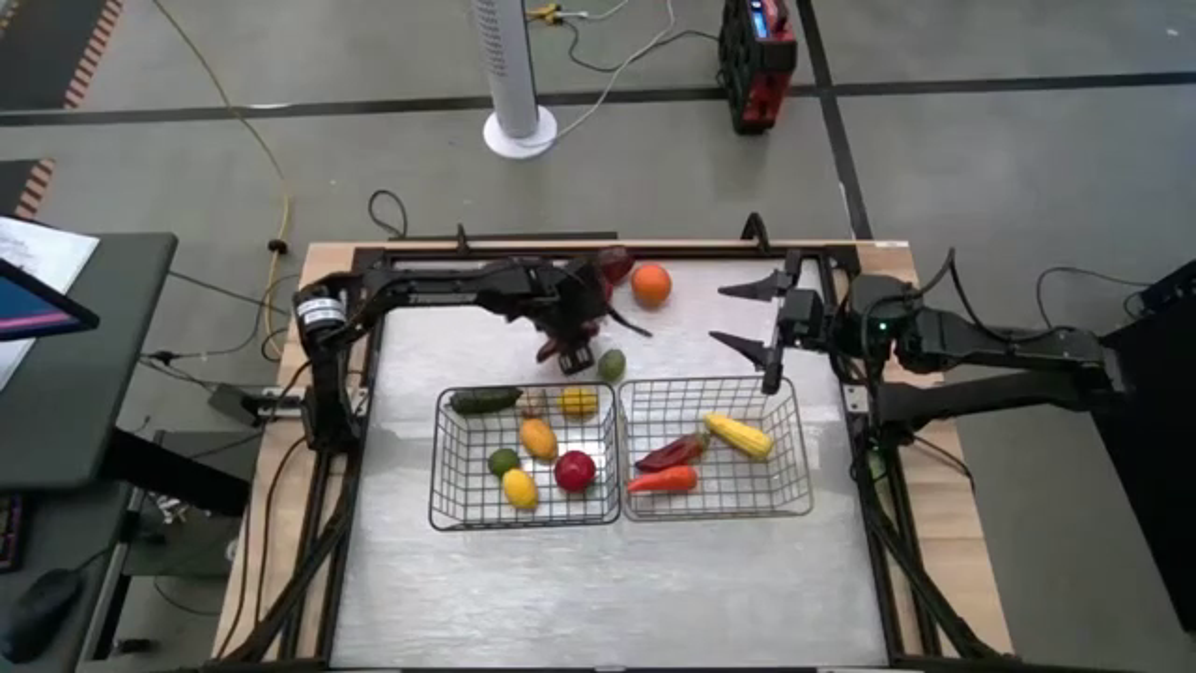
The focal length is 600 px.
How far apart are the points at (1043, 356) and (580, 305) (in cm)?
60.6
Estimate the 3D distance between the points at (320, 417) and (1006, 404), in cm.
97.7
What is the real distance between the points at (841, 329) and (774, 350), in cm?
8.3
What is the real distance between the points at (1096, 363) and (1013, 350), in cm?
9.0
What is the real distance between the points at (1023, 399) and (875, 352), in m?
0.260
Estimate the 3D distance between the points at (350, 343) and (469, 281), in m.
0.166
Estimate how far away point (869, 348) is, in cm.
70.8
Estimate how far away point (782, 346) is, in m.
0.745
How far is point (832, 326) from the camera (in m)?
0.717
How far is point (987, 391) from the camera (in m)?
0.826
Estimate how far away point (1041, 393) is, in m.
0.778
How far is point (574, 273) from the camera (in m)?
0.852
